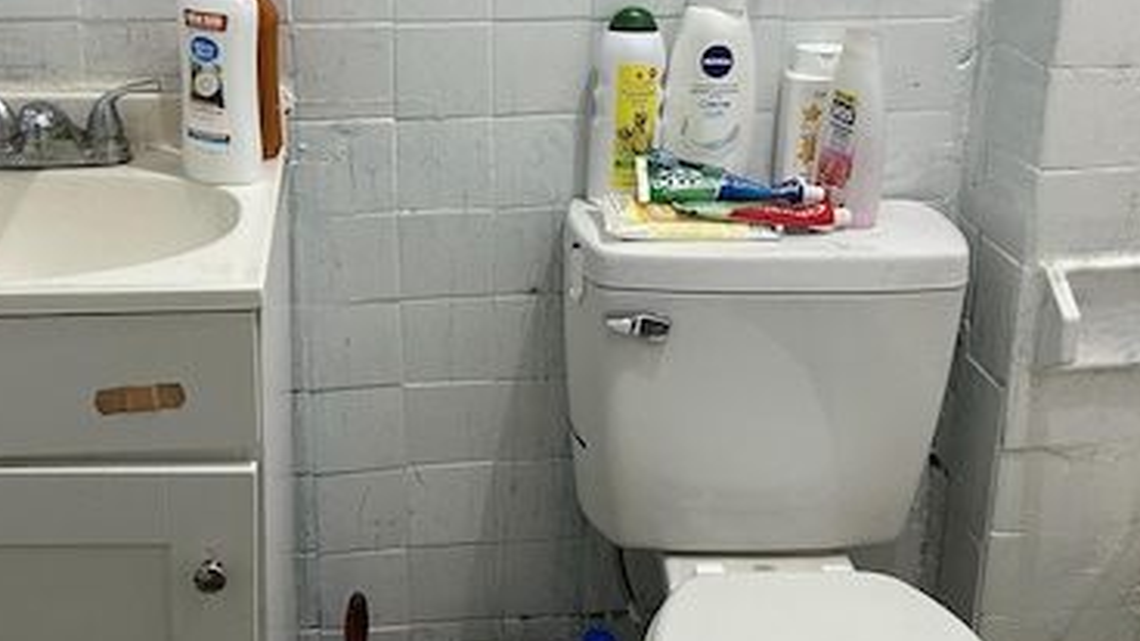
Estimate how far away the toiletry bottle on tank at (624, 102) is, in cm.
163.1
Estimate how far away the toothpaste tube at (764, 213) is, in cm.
160.4
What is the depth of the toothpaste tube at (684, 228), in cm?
159.1
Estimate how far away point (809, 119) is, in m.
1.668
